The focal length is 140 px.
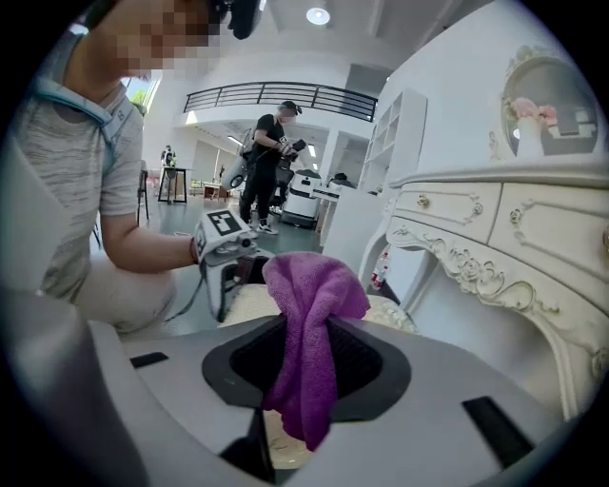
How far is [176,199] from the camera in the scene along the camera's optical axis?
2.53 meters

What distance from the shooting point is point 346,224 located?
47.78 inches

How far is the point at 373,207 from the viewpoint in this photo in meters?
1.15

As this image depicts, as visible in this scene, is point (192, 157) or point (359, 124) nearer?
point (359, 124)

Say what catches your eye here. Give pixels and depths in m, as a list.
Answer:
- seat (392, 313): 0.234 m
- cloth (309, 296): 0.111 m

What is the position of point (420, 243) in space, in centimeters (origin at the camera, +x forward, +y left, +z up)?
(32.8, -30.3, 0.1)

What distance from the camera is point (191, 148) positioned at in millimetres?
3573

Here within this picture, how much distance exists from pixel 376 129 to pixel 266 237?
2048mm

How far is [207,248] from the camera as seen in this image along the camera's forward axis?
0.20 meters

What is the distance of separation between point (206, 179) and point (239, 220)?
19.152 ft

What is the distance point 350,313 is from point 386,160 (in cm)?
178.5

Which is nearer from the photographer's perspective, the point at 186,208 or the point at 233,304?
the point at 233,304

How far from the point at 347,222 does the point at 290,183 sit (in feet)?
5.77

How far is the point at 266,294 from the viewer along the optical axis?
0.714 ft

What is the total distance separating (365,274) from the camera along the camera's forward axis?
664mm

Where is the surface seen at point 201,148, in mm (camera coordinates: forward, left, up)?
(3806, 3709, 3347)

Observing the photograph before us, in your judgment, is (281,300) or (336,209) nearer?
(281,300)

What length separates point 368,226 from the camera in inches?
47.29
